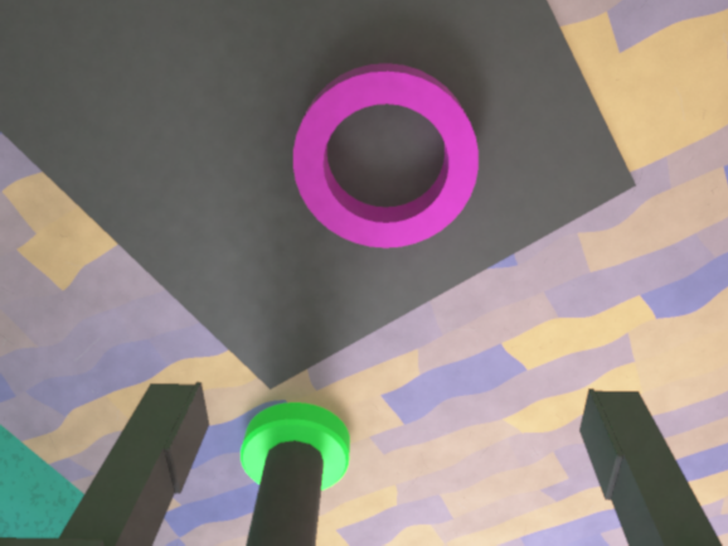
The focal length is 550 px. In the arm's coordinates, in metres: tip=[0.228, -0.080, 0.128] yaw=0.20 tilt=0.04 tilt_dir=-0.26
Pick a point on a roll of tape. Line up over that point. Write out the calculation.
Roll of tape: at (386, 218)
Spot straight below the gripper: (386, 147)
Gap right in the picture ≈ 0.000 m
Gap up in the picture ≈ -0.042 m
Picture right, in the arm's axes = (cos(yaw), sin(yaw)) = (cos(0.20), sin(0.20)) = (0.980, 0.199)
Picture up, in the arm's axes = (-sin(yaw), cos(yaw)) = (-0.199, 0.980)
Move = gap right × picture right + gap up × picture up = 0.000 × (0.980, 0.199) + (-0.042) × (-0.199, 0.980) = (0.008, -0.041) m
New position = tip + move = (0.228, -0.080) + (0.008, -0.041) = (0.236, -0.121) m
Length of the move = √(0.008² + (-0.041)²) = 0.042 m
Already lined up (within 0.02 m)? 0.042 ≥ 0.02, so no
